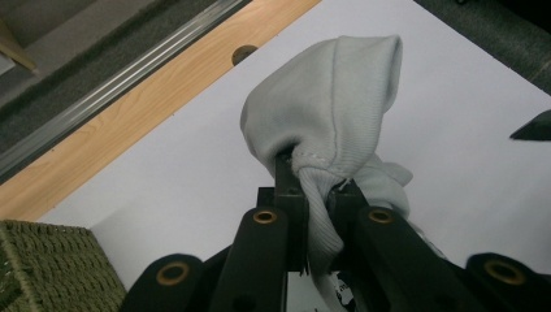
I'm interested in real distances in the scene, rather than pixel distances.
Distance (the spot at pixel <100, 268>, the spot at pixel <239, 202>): 0.177 meters
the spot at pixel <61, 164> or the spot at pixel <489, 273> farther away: The spot at pixel <61, 164>
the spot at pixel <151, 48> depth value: 1.203 meters
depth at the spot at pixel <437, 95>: 0.390 meters
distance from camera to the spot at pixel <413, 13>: 0.439 meters
